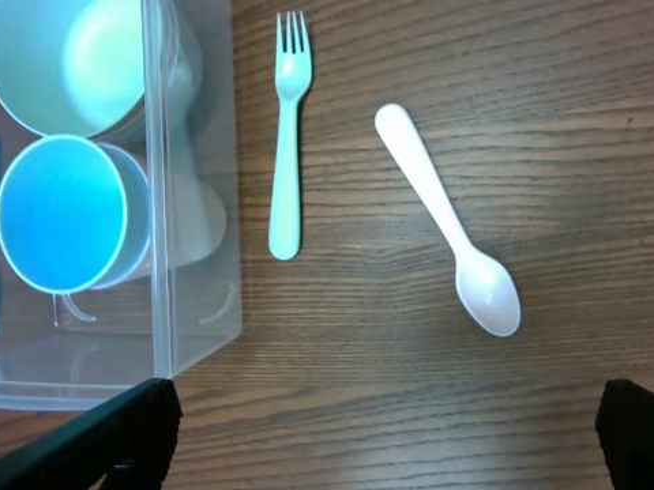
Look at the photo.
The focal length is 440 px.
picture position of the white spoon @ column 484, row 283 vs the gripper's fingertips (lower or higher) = higher
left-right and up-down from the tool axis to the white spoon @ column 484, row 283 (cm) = right: 6.1, down: 6.2
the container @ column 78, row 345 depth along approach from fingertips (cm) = 19.3
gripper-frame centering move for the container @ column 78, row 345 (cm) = left: 22.8, down: 13.4
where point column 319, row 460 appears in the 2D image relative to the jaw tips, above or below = below
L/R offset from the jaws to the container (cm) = left: 22.8
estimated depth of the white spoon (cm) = 26.7
